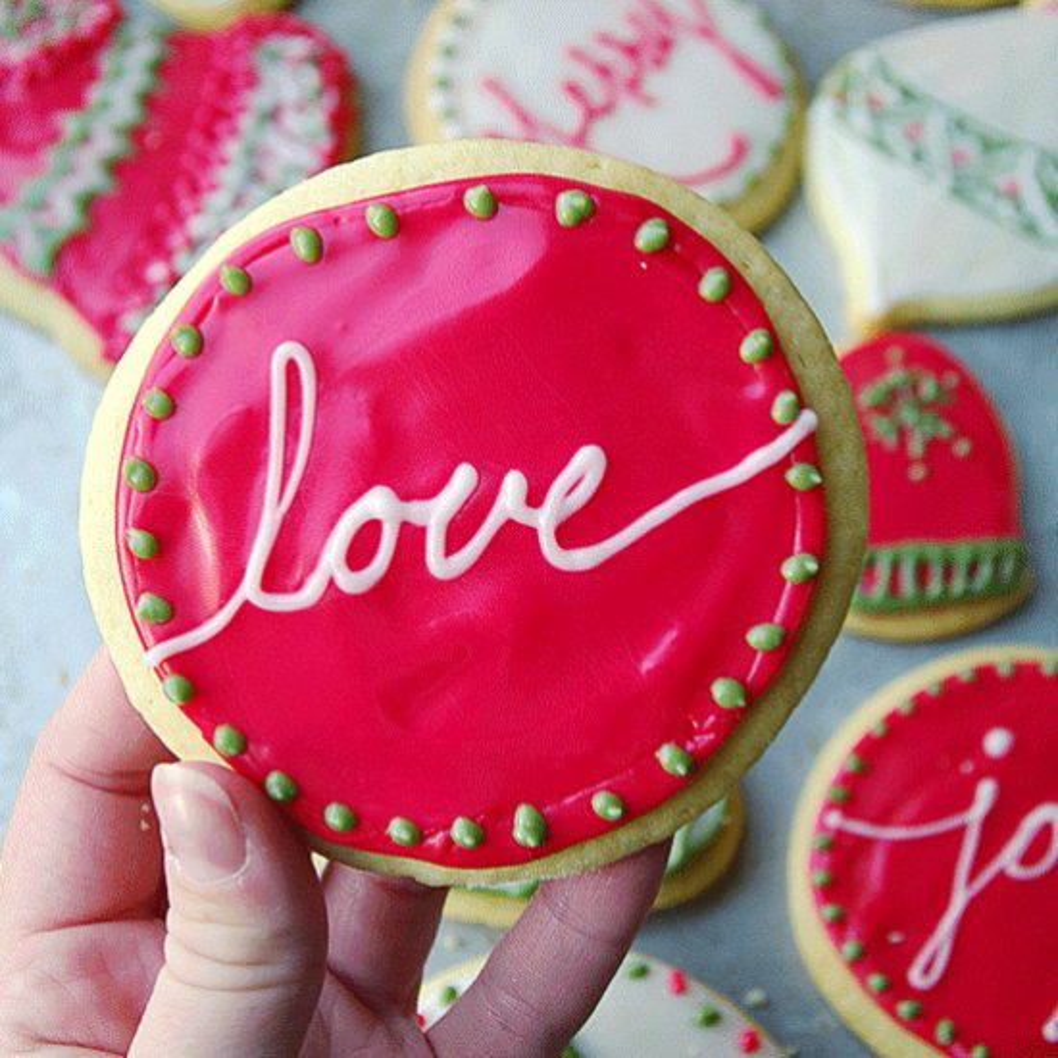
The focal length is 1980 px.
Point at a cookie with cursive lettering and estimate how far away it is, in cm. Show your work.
Position in the image: (476, 506)
Endpoints: (89, 564), (856, 454)
Size in pixels = sqrt((856 - 89)^2 + (564 - 454)^2) = 775 px
True size ≈ 8.9 cm
Depth = focal length * true size / size in pixels = 1980 * 8.9 / 775 = 22.7 cm
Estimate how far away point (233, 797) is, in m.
0.216
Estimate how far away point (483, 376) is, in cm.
22.6
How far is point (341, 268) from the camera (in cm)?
22.5
